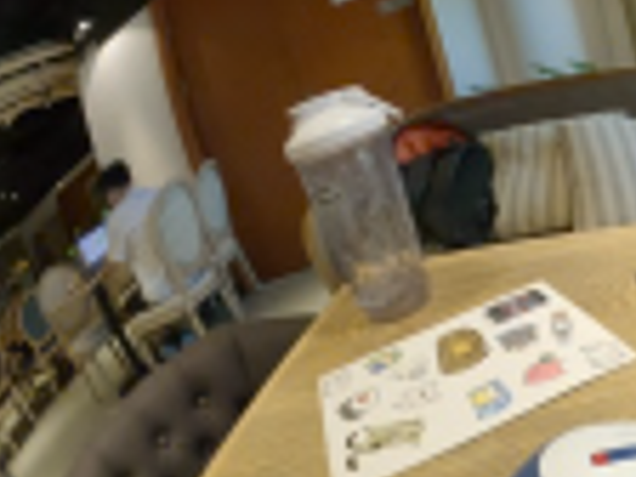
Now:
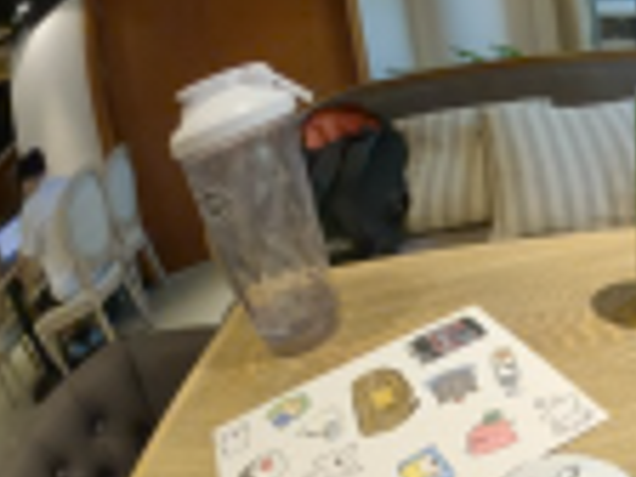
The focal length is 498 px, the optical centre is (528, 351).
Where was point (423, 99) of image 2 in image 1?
[504, 114]
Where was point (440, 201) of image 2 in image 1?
[525, 208]
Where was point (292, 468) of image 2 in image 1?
[383, 399]
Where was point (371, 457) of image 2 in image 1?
[448, 389]
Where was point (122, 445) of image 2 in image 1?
[222, 415]
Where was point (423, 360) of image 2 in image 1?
[495, 321]
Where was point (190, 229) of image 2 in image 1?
[286, 238]
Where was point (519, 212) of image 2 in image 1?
[597, 215]
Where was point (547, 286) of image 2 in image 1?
[602, 265]
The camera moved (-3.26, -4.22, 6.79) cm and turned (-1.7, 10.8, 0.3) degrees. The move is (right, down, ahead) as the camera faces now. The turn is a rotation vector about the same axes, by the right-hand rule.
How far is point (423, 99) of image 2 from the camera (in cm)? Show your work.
Same point in image 1: (504, 114)
Lens distortion: too large to triangulate
Depth ≈ 124.2 cm
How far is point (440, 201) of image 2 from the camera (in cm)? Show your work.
Same point in image 1: (525, 208)
Lens distortion: too large to triangulate
Depth ≈ 105.2 cm
